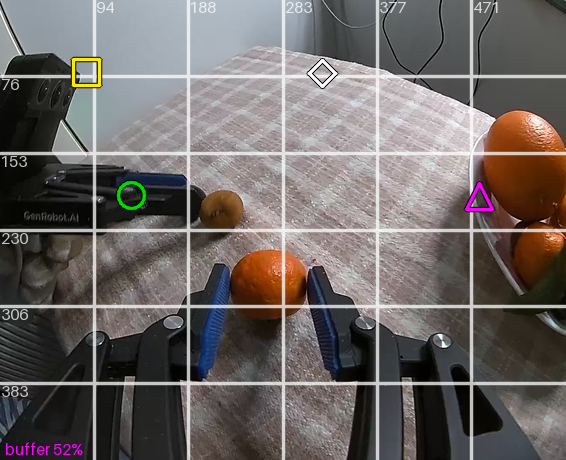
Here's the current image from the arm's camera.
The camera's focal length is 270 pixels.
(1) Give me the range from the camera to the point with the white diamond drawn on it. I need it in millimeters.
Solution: I'd estimate 290 mm.
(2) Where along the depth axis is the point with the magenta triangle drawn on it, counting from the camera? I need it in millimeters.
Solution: 129 mm, roughly.
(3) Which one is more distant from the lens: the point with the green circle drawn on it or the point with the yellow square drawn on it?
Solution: I'd go with the point with the yellow square drawn on it.
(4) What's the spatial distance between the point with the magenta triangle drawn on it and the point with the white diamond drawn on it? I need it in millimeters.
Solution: I get 251 mm.
